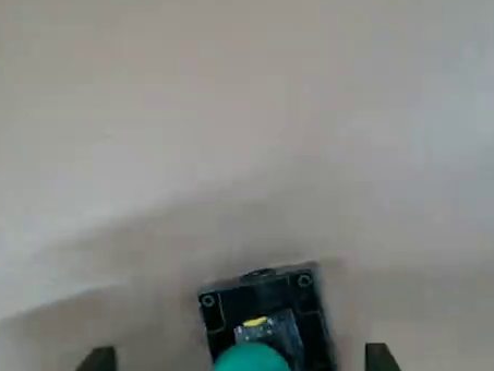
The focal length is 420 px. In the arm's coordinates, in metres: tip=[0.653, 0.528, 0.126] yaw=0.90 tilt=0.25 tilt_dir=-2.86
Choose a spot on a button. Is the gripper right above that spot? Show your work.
Button: pixel (264, 356)
Spot straight below the gripper: (284, 300)
Offset right in the picture ≈ -0.004 m
Offset up in the picture ≈ -0.020 m
Picture right, in the arm's axes = (cos(yaw), sin(yaw)) = (cos(0.90), sin(0.90)) = (0.622, 0.783)
Picture up, in the arm's axes = (-sin(yaw), cos(yaw)) = (-0.783, 0.622)
Move = offset right * picture right + offset up * picture up = -0.004 * (0.622, 0.783) + (-0.020) * (-0.783, 0.622) = (0.013, -0.016) m
Goal = tip + move = (0.653, 0.528) + (0.013, -0.016) = (0.666, 0.512) m
Distance to move = sqrt(0.013^2 + (-0.016)^2) = 0.021 m
Lined up (within 0.02 m)? 0.021 >= 0.02, so no
